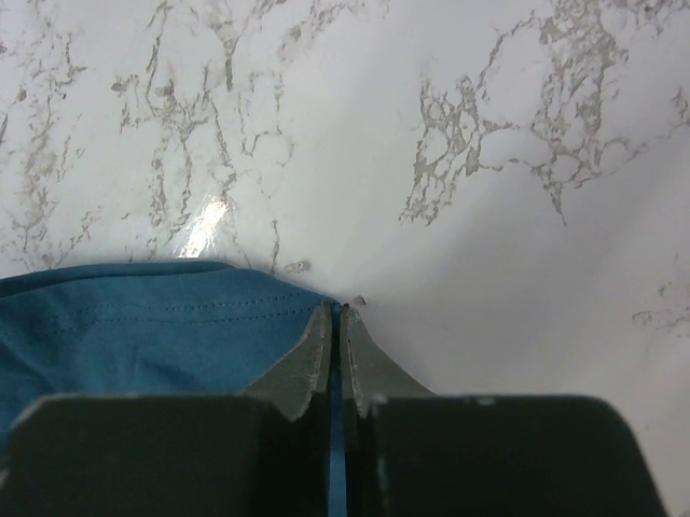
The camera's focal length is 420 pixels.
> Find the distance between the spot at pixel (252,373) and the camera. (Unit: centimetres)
The depth is 15.9 cm.
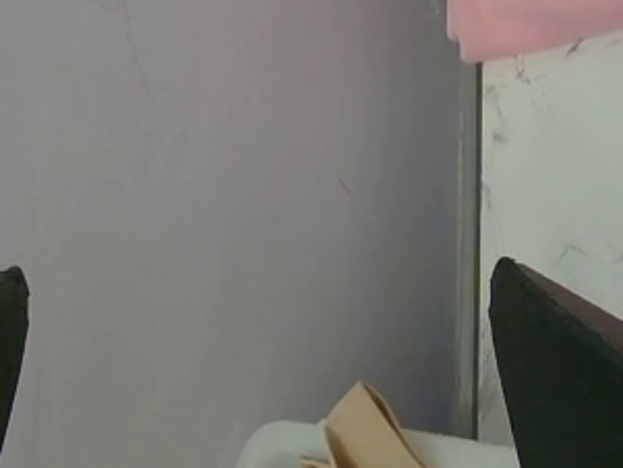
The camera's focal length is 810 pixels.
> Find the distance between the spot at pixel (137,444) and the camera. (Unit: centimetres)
The depth is 36.1 cm.
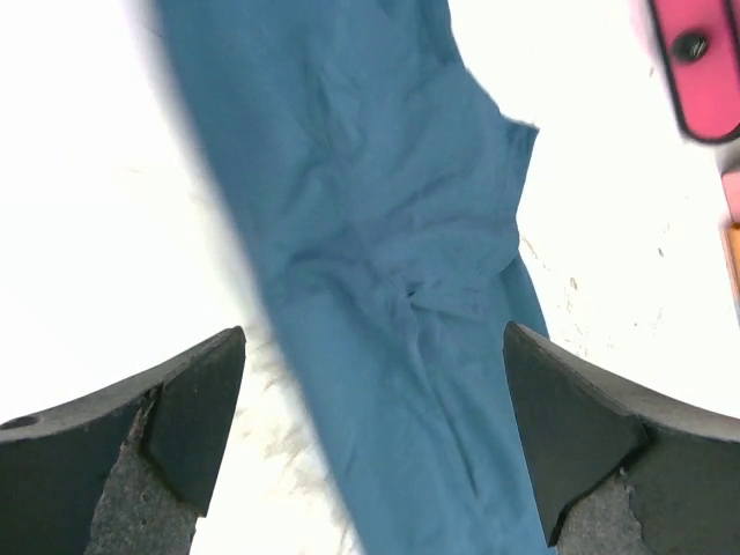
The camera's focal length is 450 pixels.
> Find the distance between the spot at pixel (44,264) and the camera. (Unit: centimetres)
The depth is 23.0 cm.
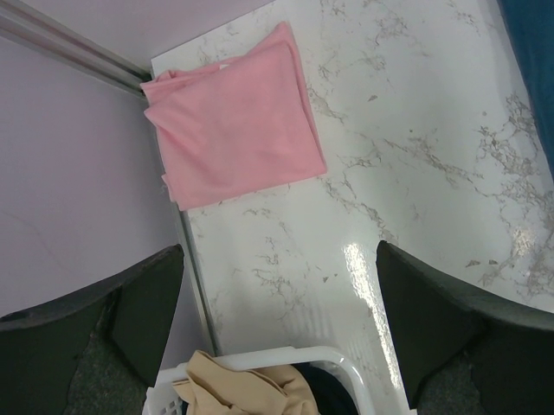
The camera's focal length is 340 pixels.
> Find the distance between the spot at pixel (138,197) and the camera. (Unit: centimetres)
The depth is 48.5 cm.
